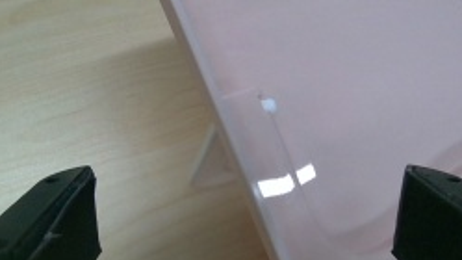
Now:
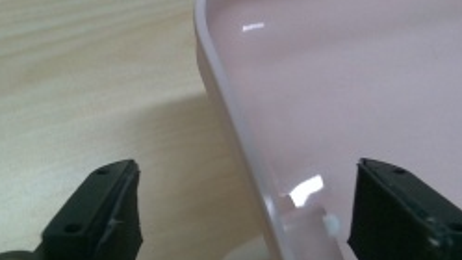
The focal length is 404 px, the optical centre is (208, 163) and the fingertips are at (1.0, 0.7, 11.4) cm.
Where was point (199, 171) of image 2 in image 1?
[170, 102]
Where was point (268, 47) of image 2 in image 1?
out of view
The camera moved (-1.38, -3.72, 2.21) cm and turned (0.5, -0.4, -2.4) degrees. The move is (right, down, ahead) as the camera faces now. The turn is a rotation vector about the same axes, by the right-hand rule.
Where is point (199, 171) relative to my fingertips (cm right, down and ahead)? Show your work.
Same point in image 1: (170, 102)
Lens distortion: small
Without the rotation = (170, 102) rotated by (-0.5, 0.4, 2.4) degrees = (175, 104)
Disparity in y = 104 - 171 = -67 px
Pixels from centre = 104 - 163 = -59 px
Depth = (focal length * move down - pixels from centre * move ahead) / disparity = (404 * (-3.72) - (-59) * 2.21) / (-67) = (-1502.88 - (-130.39)) / (-67) = -1372.49 / (-67) = 20.5 cm
Right of the camera = (x - centre x) * depth / focal length = (199 - 208) * 20.5 / 404 = -0.5 cm
Down from the camera = (y - centre y) * depth / focal length = (171 - 163) * 20.5 / 404 = 0.4 cm
Offset = (right, down, depth) - fingertips = (-0.5, 0.4, 20.5) - (1.0, 0.7, 11.4) = (-1.5, -0.3, 9.1) cm
Would the fingertips close on that exact spot? no
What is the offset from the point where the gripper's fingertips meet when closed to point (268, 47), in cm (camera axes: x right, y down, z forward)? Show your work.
Same point in image 1: out of view, so can't triangulate
Depth by eye ~ 17.2 cm
Right of the camera = (x - centre x) * depth / focal length = (268 - 208) * 17.2 / 404 = 2.6 cm
Down from the camera = (y - centre y) * depth / focal length = (47 - 163) * 17.2 / 404 = -4.9 cm
Offset = (right, down, depth) - fingertips = (2.6, -4.9, 17.2) - (1.0, 0.7, 11.4) = (1.6, -5.6, 5.8) cm
Would the fingertips close on that exact spot? no
